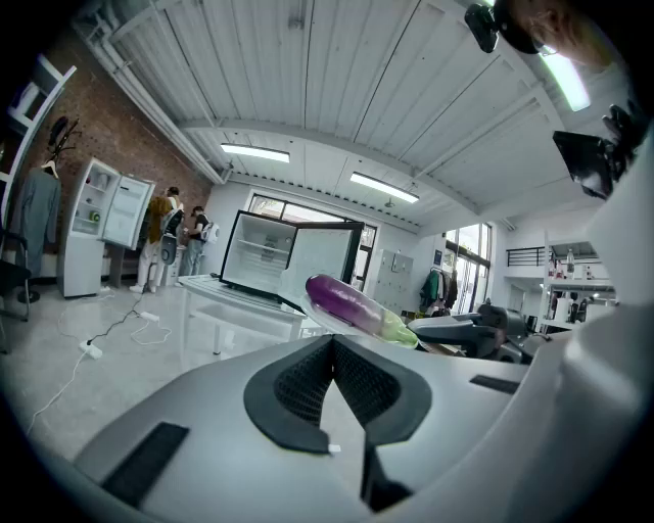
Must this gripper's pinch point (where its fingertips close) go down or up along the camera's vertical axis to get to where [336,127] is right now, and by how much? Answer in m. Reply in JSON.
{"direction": "up", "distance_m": 1.870}

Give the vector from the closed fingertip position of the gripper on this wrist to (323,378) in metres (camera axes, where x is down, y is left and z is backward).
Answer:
(0.029, 0.012, 0.018)

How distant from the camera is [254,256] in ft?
3.525

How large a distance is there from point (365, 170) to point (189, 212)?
4.016 metres

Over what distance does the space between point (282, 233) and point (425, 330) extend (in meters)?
1.028

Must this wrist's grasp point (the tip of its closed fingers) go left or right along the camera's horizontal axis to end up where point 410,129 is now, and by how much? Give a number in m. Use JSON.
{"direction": "right", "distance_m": 0.996}

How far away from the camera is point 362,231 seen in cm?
63.1

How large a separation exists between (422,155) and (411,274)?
109.89 inches

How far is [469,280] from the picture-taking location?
12.301ft

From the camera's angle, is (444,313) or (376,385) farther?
(444,313)

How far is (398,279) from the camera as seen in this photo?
3636 millimetres

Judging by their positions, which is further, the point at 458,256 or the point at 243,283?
the point at 458,256

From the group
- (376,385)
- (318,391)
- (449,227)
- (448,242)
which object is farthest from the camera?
(448,242)

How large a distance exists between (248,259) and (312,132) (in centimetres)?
203.9

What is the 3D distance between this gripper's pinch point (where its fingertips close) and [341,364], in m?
0.024

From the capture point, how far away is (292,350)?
0.084 metres

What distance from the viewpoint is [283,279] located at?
31.27 inches

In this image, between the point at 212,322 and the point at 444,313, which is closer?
the point at 212,322

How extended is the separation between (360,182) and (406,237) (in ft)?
8.103

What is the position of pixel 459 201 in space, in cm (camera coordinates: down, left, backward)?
(-106.5, -237.2, -220.7)

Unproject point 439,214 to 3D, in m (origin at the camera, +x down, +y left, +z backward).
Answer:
(-1.099, -2.635, -3.114)

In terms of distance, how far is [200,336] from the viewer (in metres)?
1.273

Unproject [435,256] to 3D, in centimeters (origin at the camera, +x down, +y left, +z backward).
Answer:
(-10.3, -328.9, -418.1)

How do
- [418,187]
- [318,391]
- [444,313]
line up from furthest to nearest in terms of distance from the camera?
[444,313]
[418,187]
[318,391]

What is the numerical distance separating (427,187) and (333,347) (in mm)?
2938

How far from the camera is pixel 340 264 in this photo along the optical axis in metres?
0.650

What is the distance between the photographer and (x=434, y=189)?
7.009 feet
